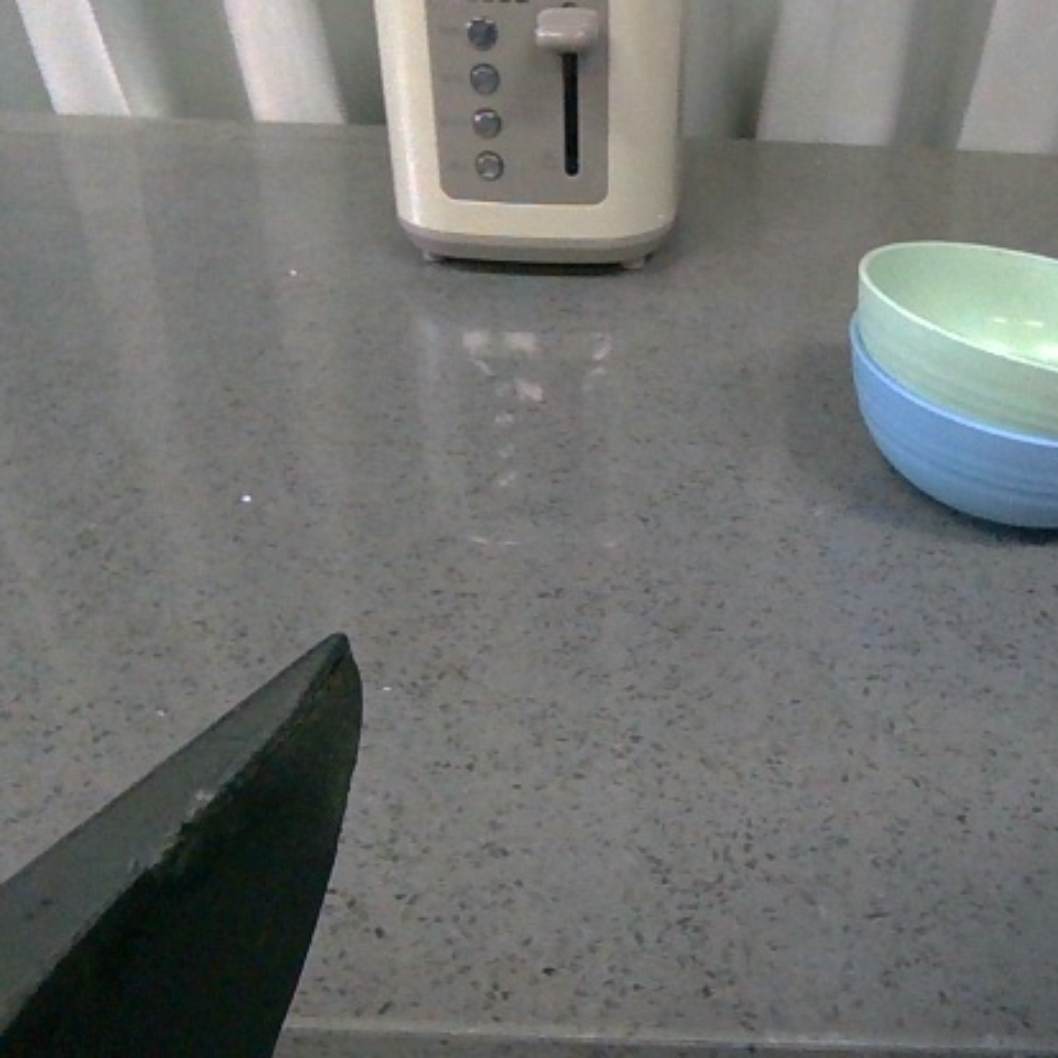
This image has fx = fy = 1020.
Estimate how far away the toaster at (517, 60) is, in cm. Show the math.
True span ≈ 14.3 cm
Endpoints: (382, 56), (678, 66)
Span in the image = √((678 - 382)² + (66 - 56)²) = 296 px
Depth = focal length · true span / span in the image = 1020 · 14.3 / 296 = 49.3 cm
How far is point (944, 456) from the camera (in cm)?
34.6
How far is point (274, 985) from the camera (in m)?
0.085
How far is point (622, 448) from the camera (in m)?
0.412
